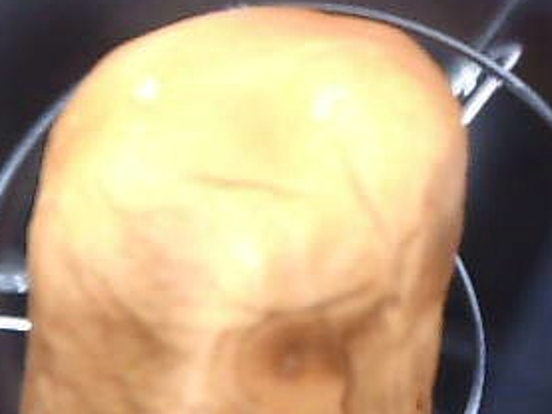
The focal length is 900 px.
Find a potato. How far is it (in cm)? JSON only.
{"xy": [240, 361], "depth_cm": 7.7}
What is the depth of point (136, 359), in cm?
7.8
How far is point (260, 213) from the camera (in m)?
0.08
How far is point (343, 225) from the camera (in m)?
0.08
